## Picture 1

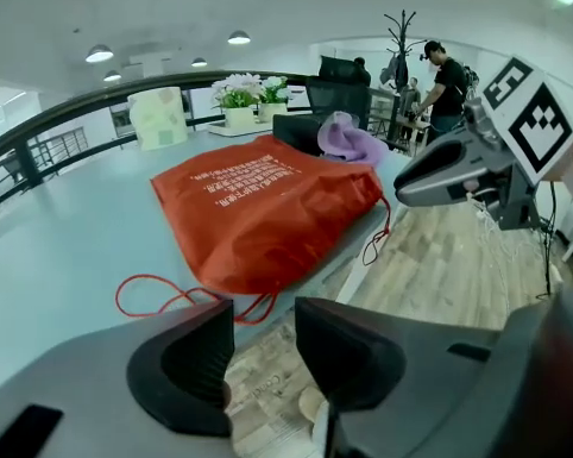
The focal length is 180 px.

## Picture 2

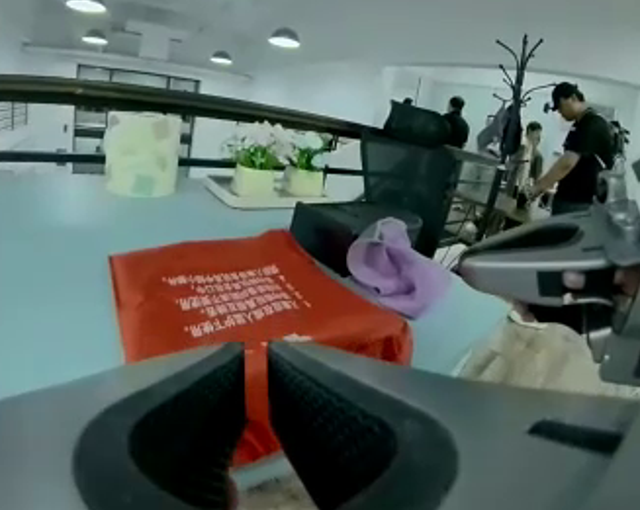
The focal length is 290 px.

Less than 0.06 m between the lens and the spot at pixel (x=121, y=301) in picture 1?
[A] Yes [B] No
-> B
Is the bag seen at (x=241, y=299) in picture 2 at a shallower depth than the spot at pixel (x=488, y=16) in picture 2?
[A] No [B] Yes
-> B
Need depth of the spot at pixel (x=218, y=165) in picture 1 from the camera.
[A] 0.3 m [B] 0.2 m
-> A
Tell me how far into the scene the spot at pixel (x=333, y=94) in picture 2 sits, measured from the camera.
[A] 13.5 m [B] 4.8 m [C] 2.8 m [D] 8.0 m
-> B
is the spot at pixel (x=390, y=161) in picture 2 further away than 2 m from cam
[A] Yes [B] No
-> B
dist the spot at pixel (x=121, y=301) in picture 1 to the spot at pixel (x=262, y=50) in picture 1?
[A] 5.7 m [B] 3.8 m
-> A
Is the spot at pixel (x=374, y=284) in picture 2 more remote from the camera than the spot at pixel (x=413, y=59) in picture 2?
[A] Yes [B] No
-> B
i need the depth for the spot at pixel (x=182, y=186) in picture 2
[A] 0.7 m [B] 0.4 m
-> A
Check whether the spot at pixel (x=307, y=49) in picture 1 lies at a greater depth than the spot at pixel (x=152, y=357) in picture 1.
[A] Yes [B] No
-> A
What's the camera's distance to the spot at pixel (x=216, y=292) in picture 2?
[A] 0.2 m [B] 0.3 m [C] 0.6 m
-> B
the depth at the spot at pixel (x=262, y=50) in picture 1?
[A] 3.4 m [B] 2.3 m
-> A
